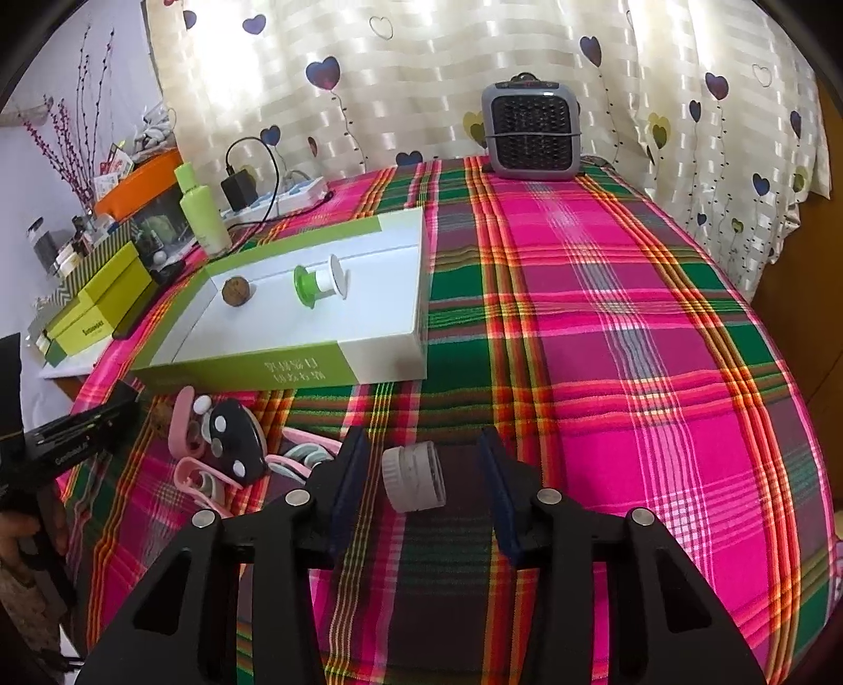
[request] How broad is the spool at [411, 469]?
[reply] 2.1cm
[request] Of the small grey heater at [531, 117] and the spool at [411, 469], which one is farther from the camera?
[reply] The small grey heater
